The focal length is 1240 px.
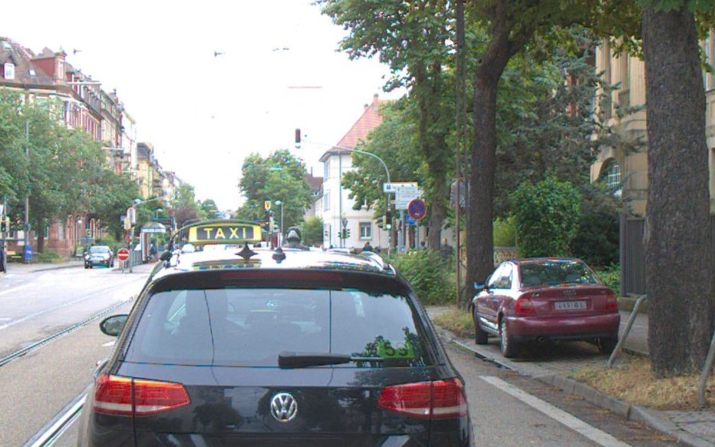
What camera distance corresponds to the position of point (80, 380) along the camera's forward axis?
13823 millimetres

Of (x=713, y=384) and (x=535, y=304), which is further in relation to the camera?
(x=535, y=304)

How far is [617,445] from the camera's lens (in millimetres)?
10261

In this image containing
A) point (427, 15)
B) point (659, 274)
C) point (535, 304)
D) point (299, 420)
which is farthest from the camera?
point (427, 15)

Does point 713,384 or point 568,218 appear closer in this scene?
point 713,384

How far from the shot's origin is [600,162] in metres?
45.0

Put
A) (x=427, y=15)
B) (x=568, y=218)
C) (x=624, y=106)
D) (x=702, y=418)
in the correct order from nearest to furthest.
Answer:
(x=702, y=418) → (x=427, y=15) → (x=568, y=218) → (x=624, y=106)

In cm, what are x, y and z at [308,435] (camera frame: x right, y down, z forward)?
(-19, 79, 485)

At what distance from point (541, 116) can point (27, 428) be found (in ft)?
105

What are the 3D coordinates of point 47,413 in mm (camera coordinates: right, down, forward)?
(-2807, 1641, 11058)

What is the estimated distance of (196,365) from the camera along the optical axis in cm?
487

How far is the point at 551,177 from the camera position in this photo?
37.3 m

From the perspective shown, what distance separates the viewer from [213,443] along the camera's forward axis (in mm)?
4849

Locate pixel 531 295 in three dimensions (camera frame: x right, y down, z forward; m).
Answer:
(2.52, 0.99, 18.20)

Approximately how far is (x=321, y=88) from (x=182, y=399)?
54473 millimetres

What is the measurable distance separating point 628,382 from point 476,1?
12252mm

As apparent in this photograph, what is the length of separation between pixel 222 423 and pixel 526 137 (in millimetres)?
35143

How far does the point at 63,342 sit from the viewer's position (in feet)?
64.1

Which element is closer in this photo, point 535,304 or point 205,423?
point 205,423

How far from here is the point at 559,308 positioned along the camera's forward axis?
18105 mm

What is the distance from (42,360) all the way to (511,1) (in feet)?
42.0

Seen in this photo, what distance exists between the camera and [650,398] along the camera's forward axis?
39.9 feet

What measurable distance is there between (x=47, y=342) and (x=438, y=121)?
50.4 feet
